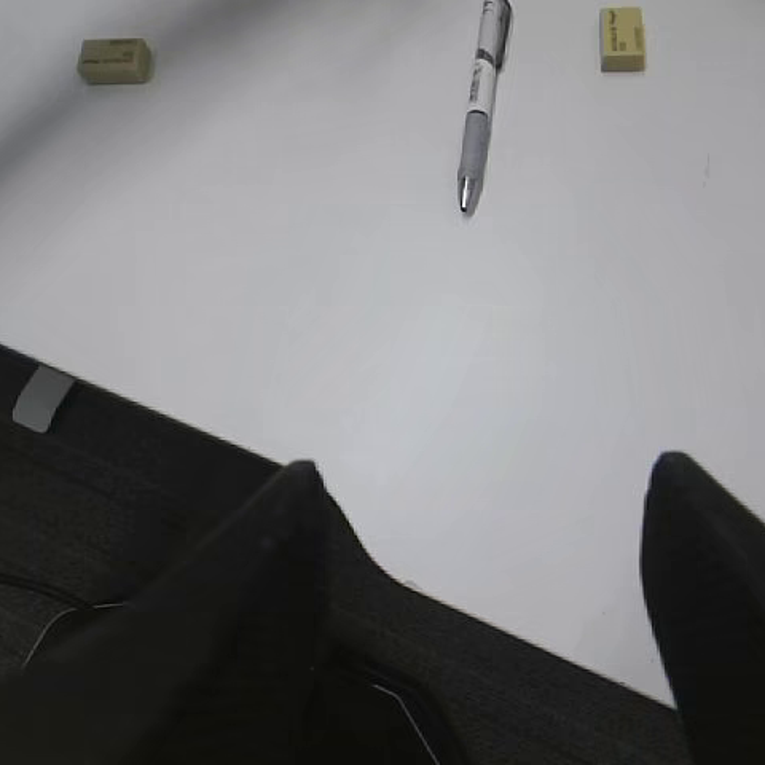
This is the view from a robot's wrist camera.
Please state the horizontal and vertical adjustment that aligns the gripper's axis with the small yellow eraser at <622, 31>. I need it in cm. right: 7.6 cm, up: 5.6 cm
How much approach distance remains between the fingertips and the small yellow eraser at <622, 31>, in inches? 13.2 in
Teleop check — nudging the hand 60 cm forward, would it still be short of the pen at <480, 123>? no
